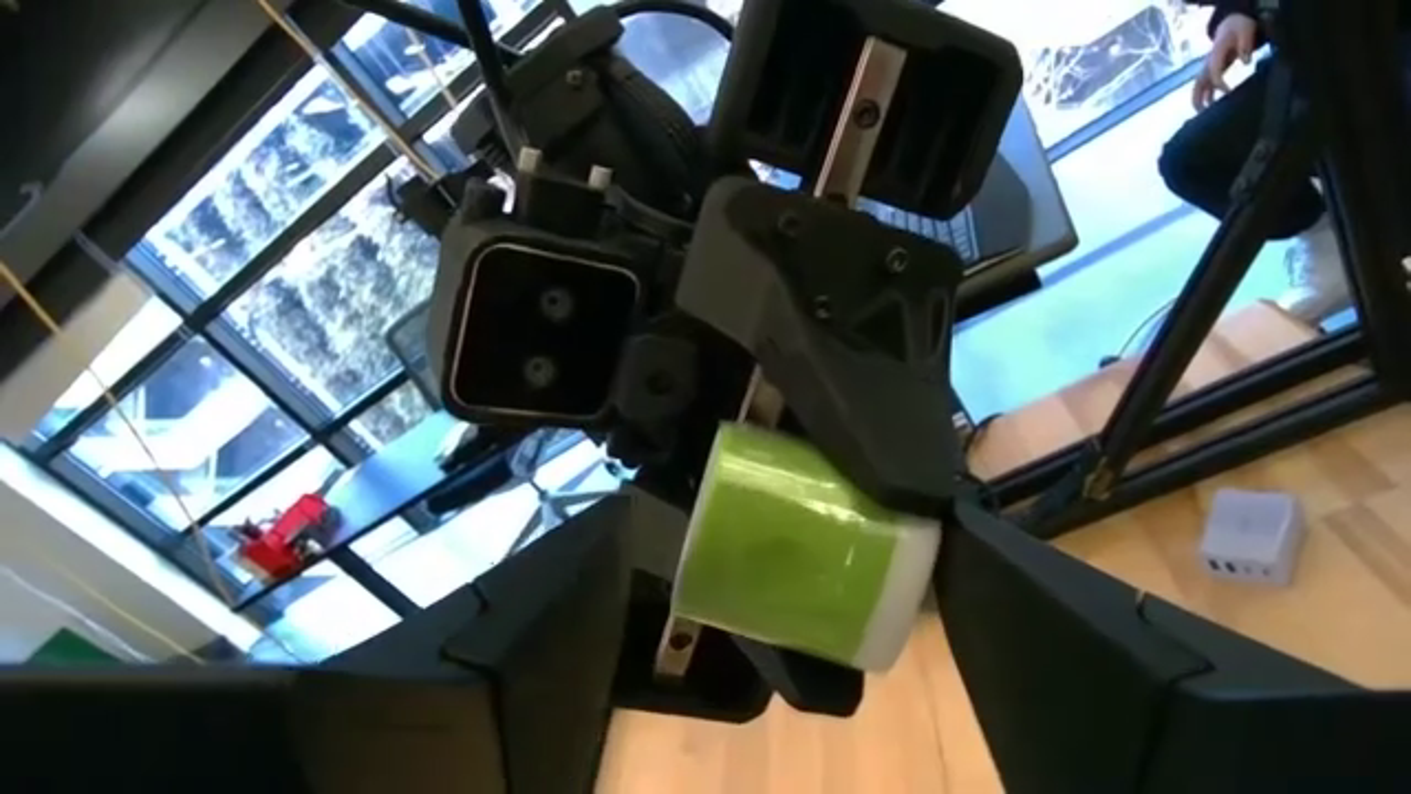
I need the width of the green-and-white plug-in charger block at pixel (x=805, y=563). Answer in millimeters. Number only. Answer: 35
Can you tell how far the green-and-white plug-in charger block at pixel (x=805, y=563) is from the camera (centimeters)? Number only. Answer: 10.2
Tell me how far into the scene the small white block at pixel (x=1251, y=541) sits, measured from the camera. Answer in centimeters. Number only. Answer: 44.9
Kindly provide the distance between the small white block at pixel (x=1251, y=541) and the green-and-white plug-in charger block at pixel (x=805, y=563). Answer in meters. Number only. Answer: 0.483
